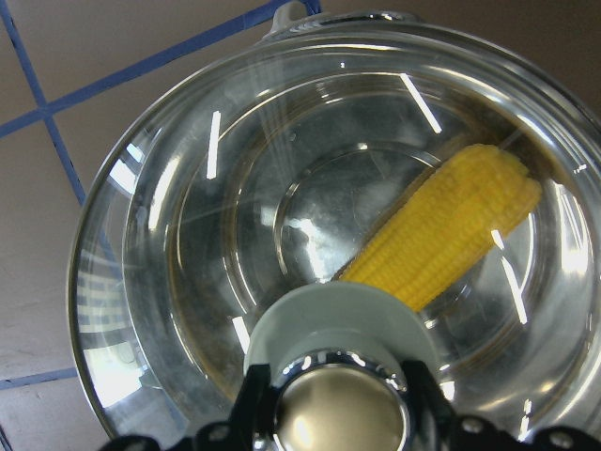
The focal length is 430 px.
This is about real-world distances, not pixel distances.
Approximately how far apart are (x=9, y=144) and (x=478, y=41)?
399mm

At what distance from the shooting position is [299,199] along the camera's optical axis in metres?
0.28

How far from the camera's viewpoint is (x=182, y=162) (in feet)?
0.70

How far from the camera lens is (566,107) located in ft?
0.51

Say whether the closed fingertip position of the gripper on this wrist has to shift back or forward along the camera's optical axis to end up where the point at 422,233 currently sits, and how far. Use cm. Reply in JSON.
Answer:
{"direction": "forward", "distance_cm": 6.3}

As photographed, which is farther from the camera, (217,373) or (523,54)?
(523,54)

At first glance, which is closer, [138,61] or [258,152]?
[258,152]

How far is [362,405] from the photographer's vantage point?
12.9cm

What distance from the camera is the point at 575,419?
192mm

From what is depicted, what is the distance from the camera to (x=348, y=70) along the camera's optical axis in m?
0.19

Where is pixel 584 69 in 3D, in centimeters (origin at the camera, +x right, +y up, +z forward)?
(17.2, 9.4, 26.7)

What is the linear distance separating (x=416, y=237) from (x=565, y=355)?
0.287 ft

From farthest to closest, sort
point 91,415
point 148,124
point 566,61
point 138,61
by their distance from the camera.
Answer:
point 91,415, point 138,61, point 566,61, point 148,124

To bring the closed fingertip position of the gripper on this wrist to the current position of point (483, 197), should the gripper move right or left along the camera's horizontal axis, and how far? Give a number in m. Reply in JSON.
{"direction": "right", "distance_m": 0.074}

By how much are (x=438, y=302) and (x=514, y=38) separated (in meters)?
0.17

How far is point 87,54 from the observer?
0.34 m

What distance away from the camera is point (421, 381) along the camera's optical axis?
13.9 cm

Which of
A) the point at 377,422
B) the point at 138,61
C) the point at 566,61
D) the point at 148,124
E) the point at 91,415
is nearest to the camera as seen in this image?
the point at 377,422

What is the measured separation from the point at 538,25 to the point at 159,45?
0.862 feet

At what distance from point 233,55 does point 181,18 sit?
172 millimetres

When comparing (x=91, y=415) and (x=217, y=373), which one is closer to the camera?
(x=217, y=373)

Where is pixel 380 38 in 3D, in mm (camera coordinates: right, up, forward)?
(29, 71, 169)

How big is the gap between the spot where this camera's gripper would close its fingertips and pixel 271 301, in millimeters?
130

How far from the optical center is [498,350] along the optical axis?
240 millimetres

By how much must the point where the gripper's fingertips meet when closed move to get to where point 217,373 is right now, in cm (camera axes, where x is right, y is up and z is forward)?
(-6.0, -2.4, 8.3)

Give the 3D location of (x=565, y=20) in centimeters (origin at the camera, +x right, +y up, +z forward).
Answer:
(15.8, 12.3, 26.2)

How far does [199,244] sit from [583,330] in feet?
0.64
